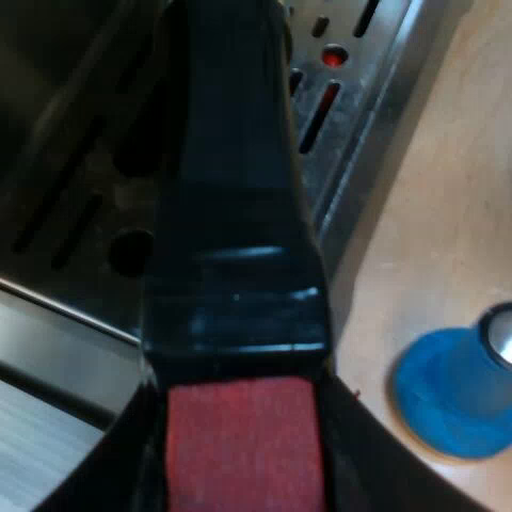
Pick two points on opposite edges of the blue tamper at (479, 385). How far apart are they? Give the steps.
True size ≈ 4.7 cm
Edges: (457, 329), (504, 449)
Size in pixels = √((504 − 457)² + (449 − 329)²) = 129 px
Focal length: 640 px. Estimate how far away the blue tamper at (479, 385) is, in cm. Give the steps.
Distance = focal length × true size ÷ size in pixels = 640 × 4.7 ÷ 129 = 23.3 cm
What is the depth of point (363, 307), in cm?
27.6
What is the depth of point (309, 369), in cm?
8.9
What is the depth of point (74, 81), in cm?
26.2
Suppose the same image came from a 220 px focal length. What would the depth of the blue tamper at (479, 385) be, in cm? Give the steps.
Distance = focal length × true size ÷ size in pixels = 220 × 4.7 ÷ 129 = 8.0 cm
